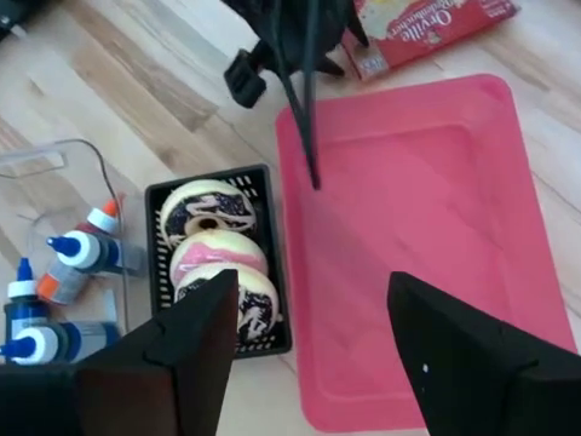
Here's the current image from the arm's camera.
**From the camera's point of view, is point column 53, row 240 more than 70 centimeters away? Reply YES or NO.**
NO

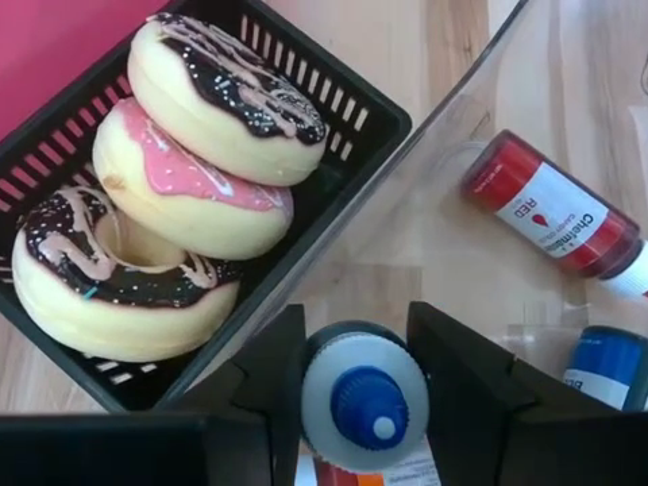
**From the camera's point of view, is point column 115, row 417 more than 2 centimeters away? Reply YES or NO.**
YES

